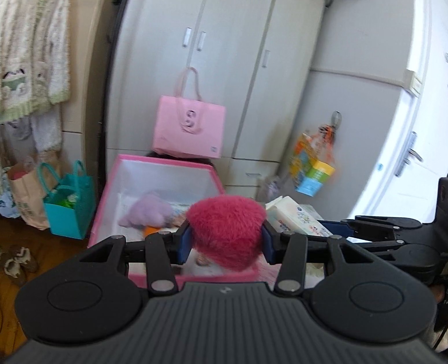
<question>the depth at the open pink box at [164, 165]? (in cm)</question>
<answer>44.2 cm</answer>
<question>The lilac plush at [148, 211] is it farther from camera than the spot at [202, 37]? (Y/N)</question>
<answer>N</answer>
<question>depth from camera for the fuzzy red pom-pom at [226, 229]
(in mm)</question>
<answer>128 mm</answer>
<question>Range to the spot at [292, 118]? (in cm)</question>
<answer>124.1 cm</answer>
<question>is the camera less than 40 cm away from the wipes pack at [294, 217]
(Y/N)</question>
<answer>Y</answer>
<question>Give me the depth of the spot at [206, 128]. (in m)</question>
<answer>0.974 m</answer>
